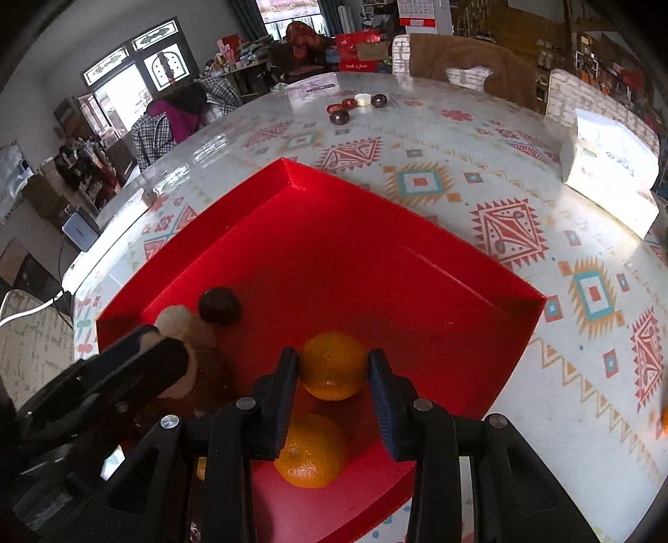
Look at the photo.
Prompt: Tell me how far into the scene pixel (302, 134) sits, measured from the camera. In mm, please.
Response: Approximately 314 millimeters.

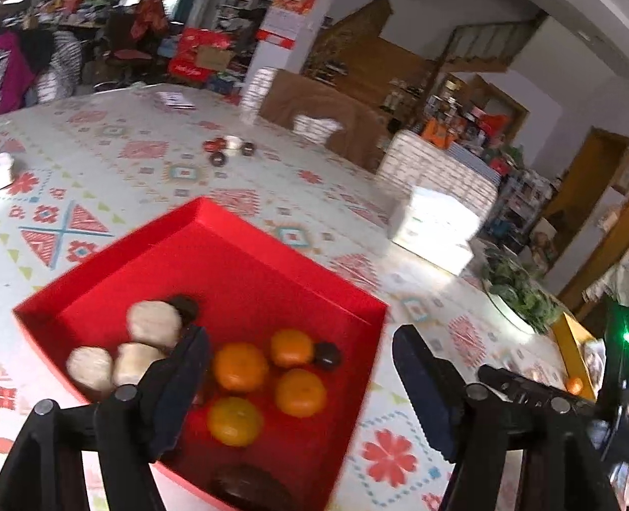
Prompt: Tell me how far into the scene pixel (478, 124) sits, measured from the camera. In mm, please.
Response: Approximately 2650 millimeters.

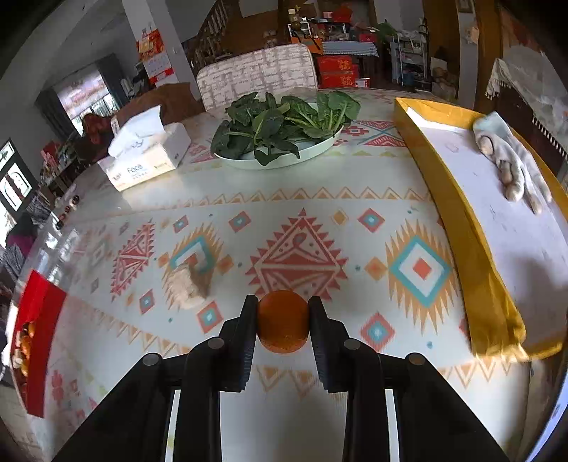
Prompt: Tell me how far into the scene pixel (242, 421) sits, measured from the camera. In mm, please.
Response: Approximately 98 millimeters.

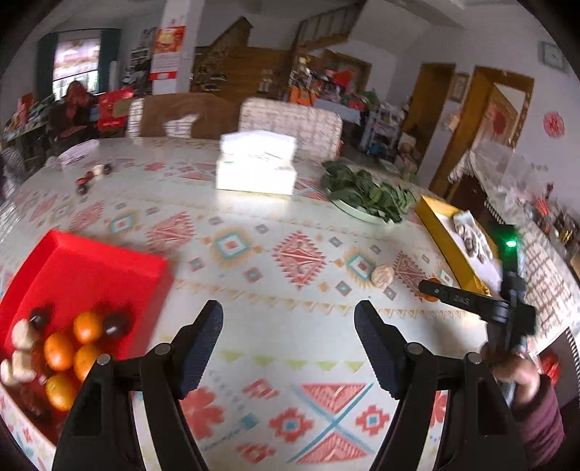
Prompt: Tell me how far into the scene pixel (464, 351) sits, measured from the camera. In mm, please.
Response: Approximately 215 millimeters.

